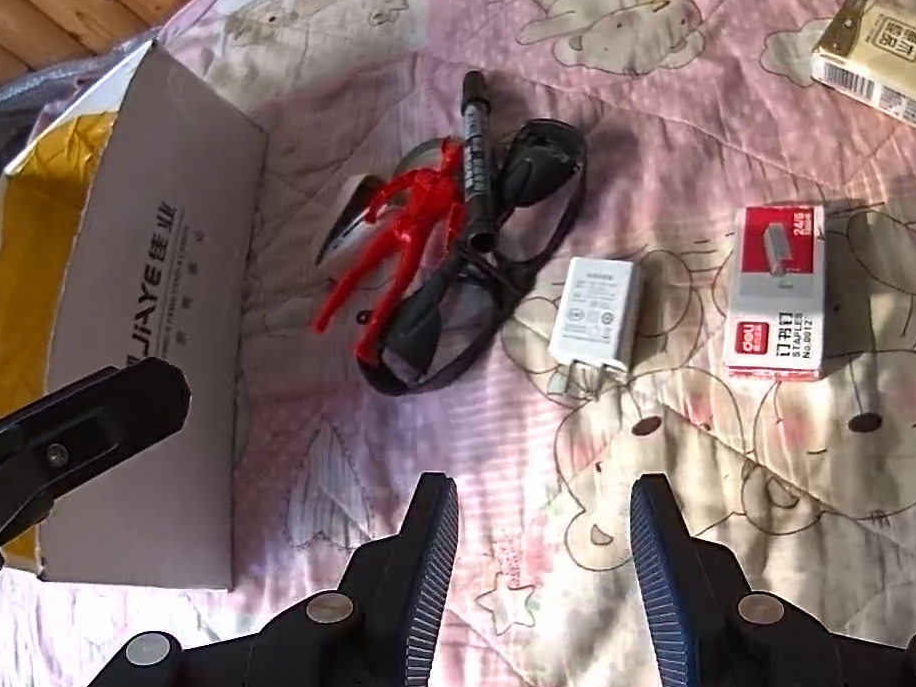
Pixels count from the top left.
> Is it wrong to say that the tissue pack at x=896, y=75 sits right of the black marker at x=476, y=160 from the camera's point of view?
no
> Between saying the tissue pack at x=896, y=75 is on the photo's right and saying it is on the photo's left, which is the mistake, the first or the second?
the second
